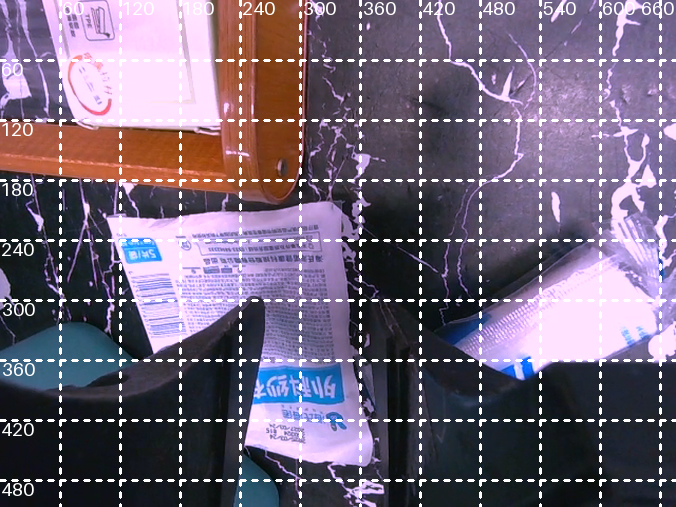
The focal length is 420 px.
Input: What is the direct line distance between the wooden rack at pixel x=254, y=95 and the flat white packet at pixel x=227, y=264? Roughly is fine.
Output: 6 cm
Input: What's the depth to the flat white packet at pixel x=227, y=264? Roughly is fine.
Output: 15 cm
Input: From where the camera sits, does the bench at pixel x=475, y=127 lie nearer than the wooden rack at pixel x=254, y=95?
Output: No
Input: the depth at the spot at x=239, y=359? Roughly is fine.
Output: 11 cm
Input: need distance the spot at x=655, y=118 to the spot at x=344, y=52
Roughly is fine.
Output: 10 cm
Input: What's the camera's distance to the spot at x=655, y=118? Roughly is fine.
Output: 12 cm
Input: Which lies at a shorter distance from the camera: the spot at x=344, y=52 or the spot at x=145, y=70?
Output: The spot at x=145, y=70
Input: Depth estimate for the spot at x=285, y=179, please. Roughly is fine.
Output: 14 cm
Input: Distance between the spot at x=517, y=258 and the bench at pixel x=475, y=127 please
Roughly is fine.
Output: 5 cm
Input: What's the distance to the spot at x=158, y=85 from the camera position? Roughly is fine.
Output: 12 cm
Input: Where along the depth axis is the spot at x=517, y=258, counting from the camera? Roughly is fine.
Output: 15 cm
